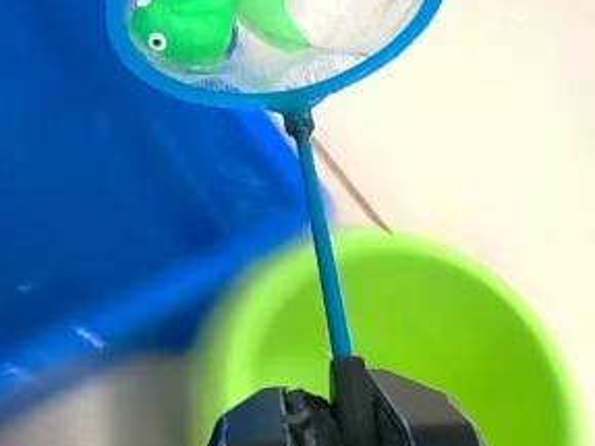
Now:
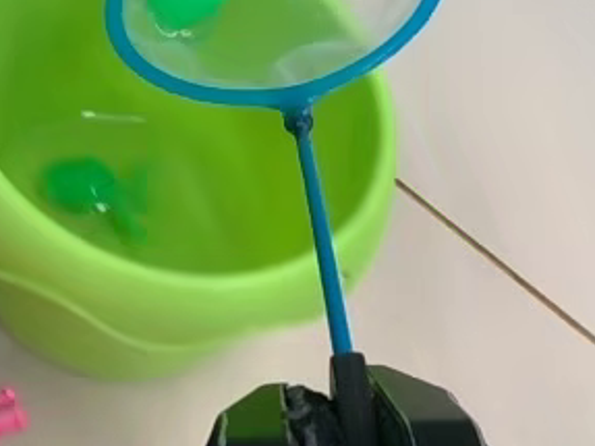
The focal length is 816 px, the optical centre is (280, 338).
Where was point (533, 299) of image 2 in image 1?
out of view
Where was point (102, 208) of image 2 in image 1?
hidden
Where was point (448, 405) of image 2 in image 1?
on the gripper
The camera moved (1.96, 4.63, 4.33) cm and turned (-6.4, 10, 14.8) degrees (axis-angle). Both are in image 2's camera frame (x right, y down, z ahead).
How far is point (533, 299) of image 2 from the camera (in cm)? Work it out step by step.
In image 1: out of view, so can't triangulate
Estimated depth: about 30.5 cm
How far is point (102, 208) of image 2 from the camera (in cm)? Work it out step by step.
In image 1: hidden, so can't triangulate
Estimated depth: about 23.8 cm
